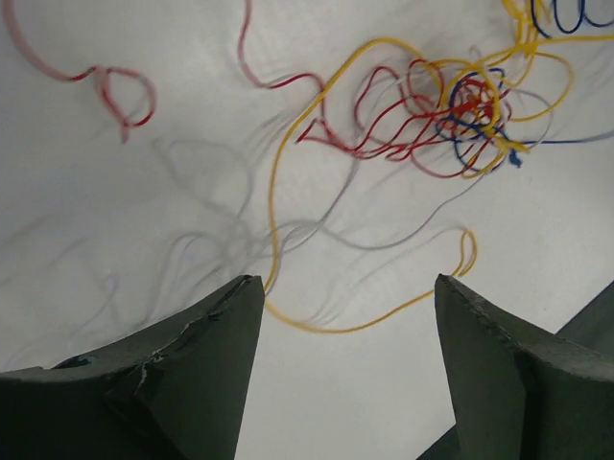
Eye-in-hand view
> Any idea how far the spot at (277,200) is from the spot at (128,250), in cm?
Estimated: 8 centimeters.
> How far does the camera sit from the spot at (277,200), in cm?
It's roughly 23 centimeters from the lens.
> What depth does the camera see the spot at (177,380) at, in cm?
The camera is 8 centimeters from the spot at (177,380).
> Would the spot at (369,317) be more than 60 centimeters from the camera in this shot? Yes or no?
no
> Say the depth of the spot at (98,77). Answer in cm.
Somewhere near 18 centimeters.
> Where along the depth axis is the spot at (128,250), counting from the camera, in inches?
I'd say 8 inches.
